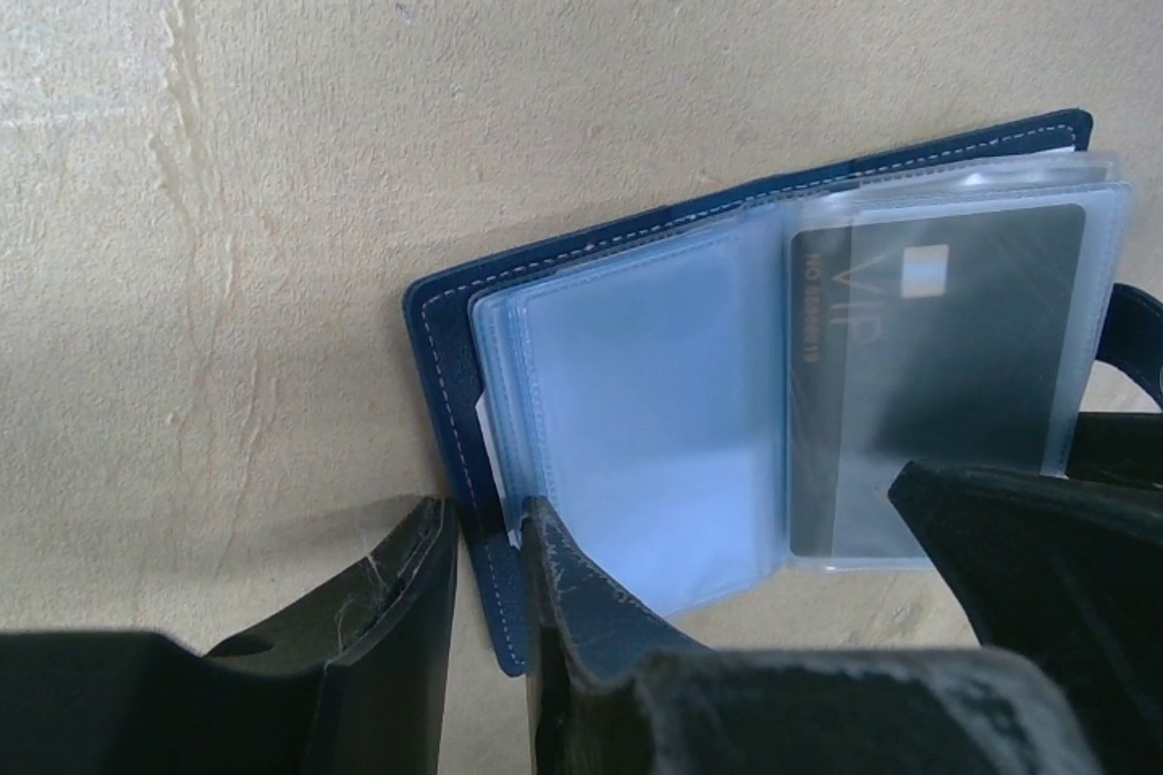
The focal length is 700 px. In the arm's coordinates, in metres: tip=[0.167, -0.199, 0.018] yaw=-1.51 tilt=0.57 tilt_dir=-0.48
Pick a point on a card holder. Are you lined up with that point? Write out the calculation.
Card holder: at (440, 294)
Going straight down, the gripper lands at: (483, 503)
Error right in the image: about -0.007 m
Error up in the image: about 0.047 m
Image right, in the arm's axes = (cos(yaw), sin(yaw)) = (cos(-1.51), sin(-1.51)) = (0.061, -0.998)
Image up, in the arm's axes = (-sin(yaw), cos(yaw)) = (0.998, 0.061)
Move = error right * image right + error up * image up = -0.007 * (0.061, -0.998) + 0.047 * (0.998, 0.061) = (0.046, 0.010) m
Goal = tip + move = (0.167, -0.199) + (0.046, 0.010) = (0.213, -0.189) m
Distance to move = sqrt(0.046^2 + 0.010^2) = 0.047 m
Lined up (within 0.02 m)? 0.047 >= 0.02, so no
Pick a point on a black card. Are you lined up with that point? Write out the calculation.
Black card: at (929, 305)
Going straight down, the gripper lands at: (483, 503)
Error right in the image: about 0.091 m
Error up in the image: about 0.043 m
Image right, in the arm's axes = (cos(yaw), sin(yaw)) = (cos(-1.51), sin(-1.51)) = (0.061, -0.998)
Image up, in the arm's axes = (-sin(yaw), cos(yaw)) = (0.998, 0.061)
Move = error right * image right + error up * image up = 0.091 * (0.061, -0.998) + 0.043 * (0.998, 0.061) = (0.048, -0.088) m
Goal = tip + move = (0.167, -0.199) + (0.048, -0.088) = (0.215, -0.287) m
Distance to move = sqrt(0.048^2 + (-0.088)^2) = 0.100 m
Lined up (within 0.02 m)? 0.100 >= 0.02, so no
